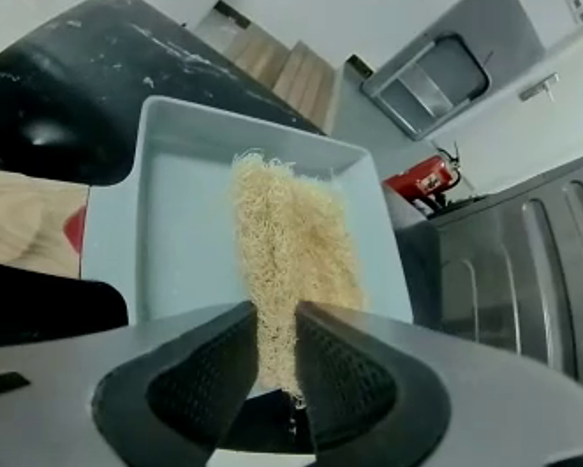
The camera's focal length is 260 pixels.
### If I drew a straight line from the surface at <224, 212> to the surface at <136, 210>, how long would it be?
6.9 cm.

### distance the surface at <317, 286> and the surface at <404, 94>
183.9 cm.

### i need the depth for the surface at <404, 94>
153.0 cm.

### the depth at the surface at <136, 210>?
11.1 cm.

